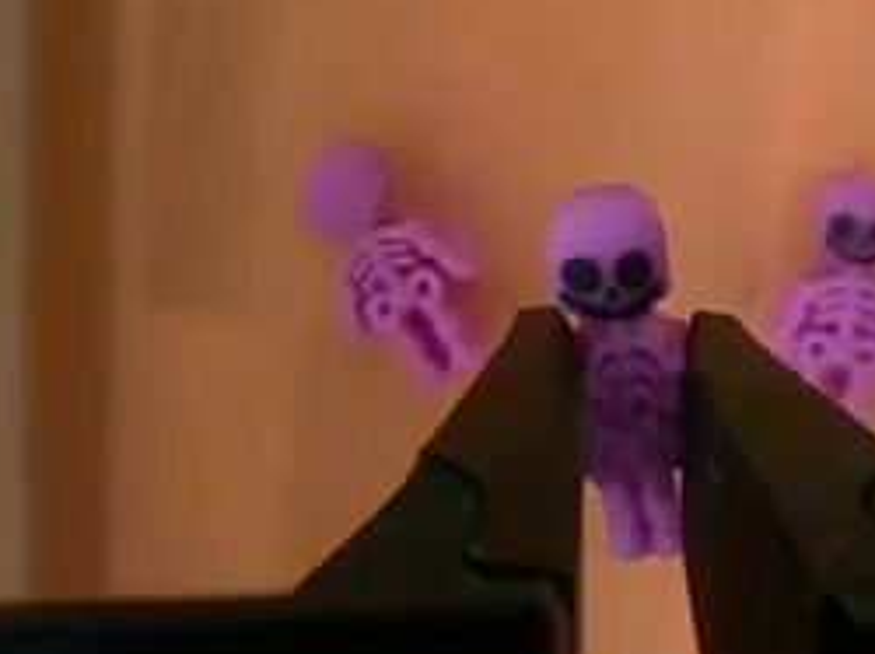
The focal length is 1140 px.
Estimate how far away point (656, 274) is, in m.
0.10
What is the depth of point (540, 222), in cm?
15.7
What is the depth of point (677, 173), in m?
0.15
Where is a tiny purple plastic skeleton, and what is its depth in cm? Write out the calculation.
Location: (607, 232)
Opposite edges: (593, 186), (667, 553)
Span in pixels = sqrt((667 - 593)^2 + (553 - 186)^2) = 374 px
Actual span ≈ 3.2 cm
Distance = focal length * actual span / span in pixels = 1140 * 3.2 / 374 = 9.8 cm
